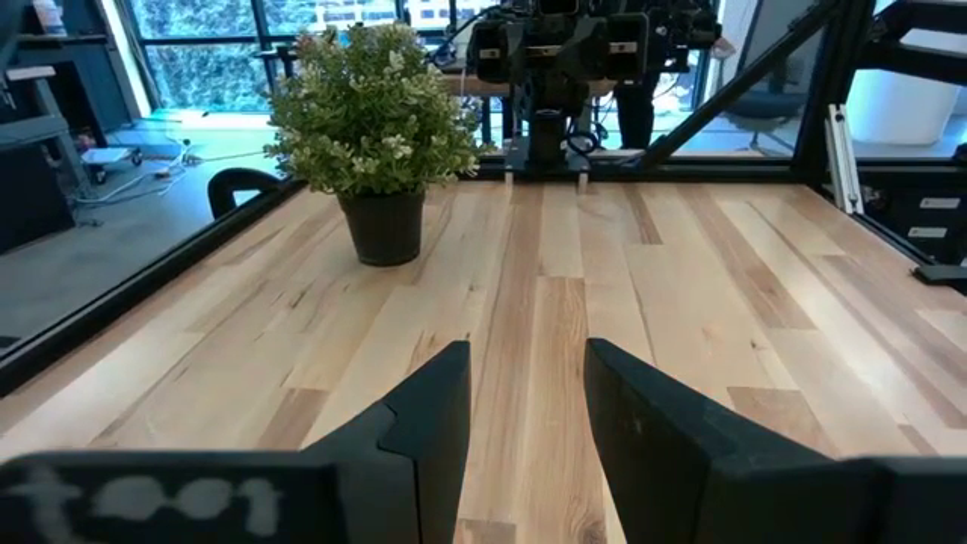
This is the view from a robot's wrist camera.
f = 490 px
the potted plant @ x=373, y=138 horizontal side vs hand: Left.
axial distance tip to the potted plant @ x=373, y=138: 323 mm.
